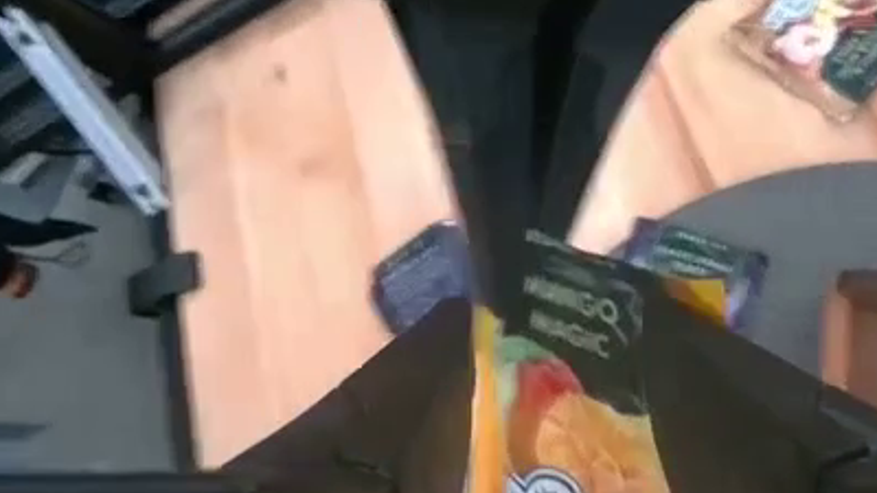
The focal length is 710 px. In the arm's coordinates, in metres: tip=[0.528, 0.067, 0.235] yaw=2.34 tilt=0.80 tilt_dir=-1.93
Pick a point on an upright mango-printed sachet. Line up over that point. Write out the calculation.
Upright mango-printed sachet: pixel (557, 421)
Going straight down, the gripper lands at: (594, 342)
Offset right in the image: about -0.010 m
Offset up in the image: about -0.013 m
Image right, in the arm's axes = (cos(yaw), sin(yaw)) = (cos(2.34), sin(2.34)) = (-0.696, 0.718)
Image up, in the arm's axes = (-sin(yaw), cos(yaw)) = (-0.718, -0.696)
Move = offset right * image right + offset up * image up = -0.010 * (-0.696, 0.718) + (-0.013) * (-0.718, -0.696) = (0.016, 0.002) m
New position = tip + move = (0.528, 0.067) + (0.016, 0.002) = (0.544, 0.069) m
Length of the move = sqrt(0.016^2 + 0.002^2) = 0.016 m
Already lined up (within 0.02 m)? 0.016 < 0.02, so yes
